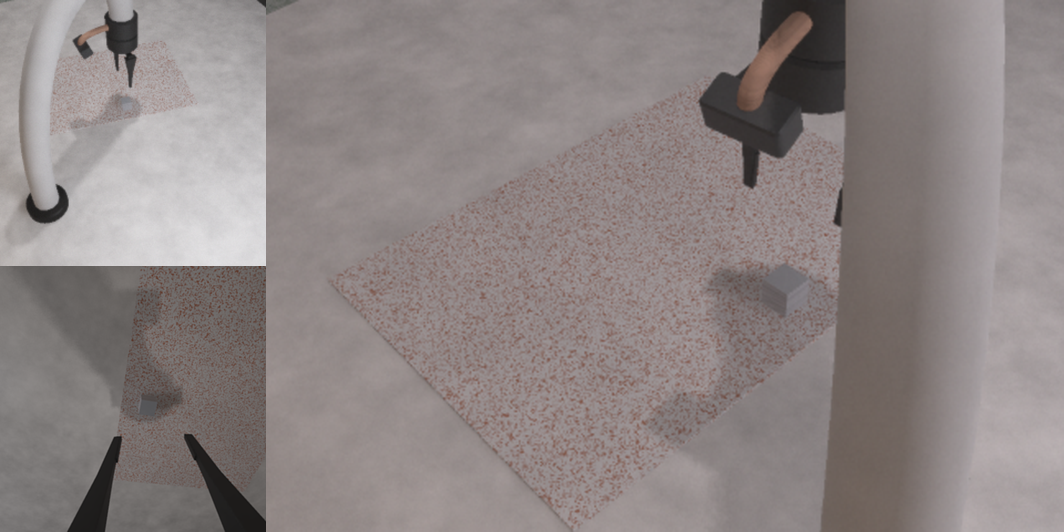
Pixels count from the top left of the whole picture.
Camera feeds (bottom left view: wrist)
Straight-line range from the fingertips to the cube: 7.7 centimeters.
